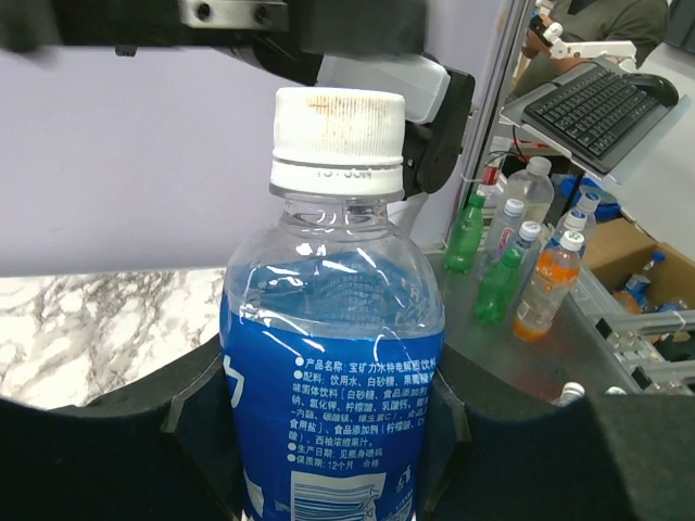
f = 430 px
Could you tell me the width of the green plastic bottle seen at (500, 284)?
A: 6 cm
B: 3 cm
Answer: A
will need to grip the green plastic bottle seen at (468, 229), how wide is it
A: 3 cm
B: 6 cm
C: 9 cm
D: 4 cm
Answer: B
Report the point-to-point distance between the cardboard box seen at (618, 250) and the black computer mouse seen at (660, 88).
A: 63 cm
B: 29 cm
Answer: A
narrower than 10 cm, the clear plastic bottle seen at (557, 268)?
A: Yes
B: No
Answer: A
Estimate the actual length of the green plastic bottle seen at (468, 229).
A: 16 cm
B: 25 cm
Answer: A
